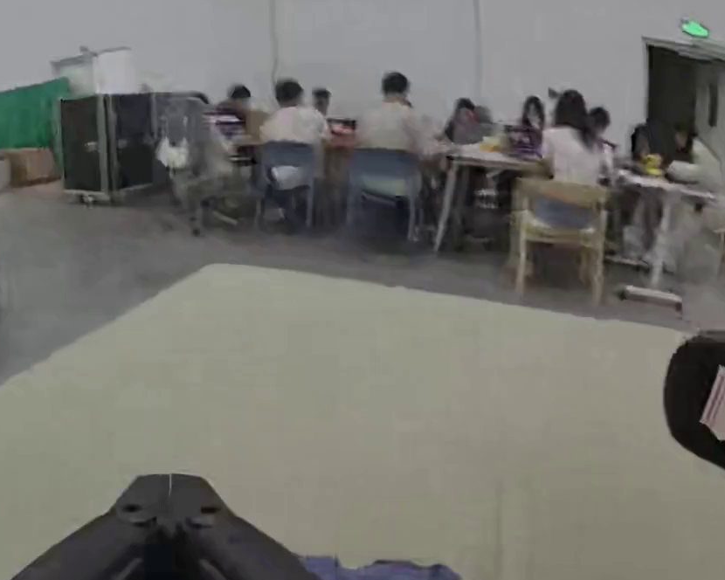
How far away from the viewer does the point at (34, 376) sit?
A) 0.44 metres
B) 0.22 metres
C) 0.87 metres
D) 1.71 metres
C)
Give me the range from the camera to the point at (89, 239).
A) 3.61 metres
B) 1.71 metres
A)
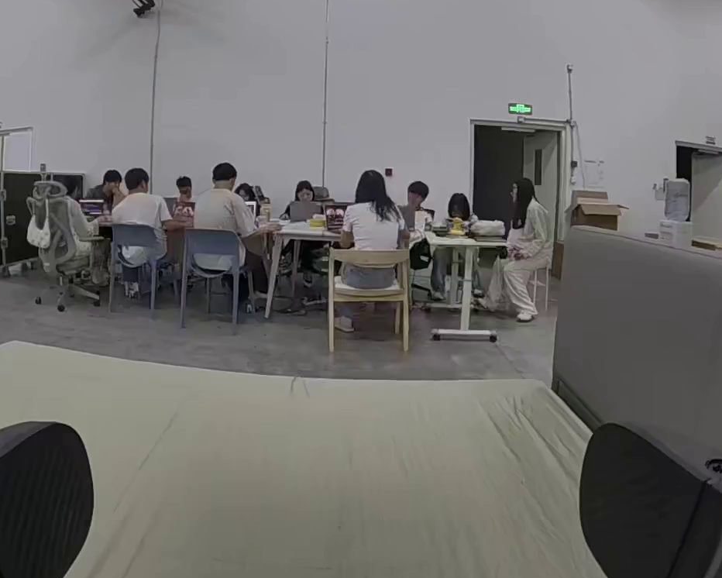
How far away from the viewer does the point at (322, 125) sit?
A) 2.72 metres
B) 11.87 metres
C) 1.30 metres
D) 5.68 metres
D)
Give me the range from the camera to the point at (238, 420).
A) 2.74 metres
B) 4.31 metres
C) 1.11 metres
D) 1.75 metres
C)
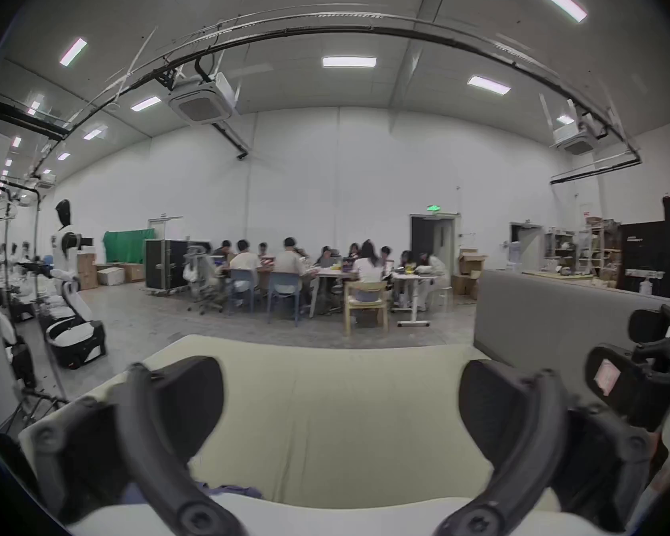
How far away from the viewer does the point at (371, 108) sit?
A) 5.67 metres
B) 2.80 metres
A)
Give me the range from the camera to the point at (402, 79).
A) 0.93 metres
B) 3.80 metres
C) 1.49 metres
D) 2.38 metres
B)
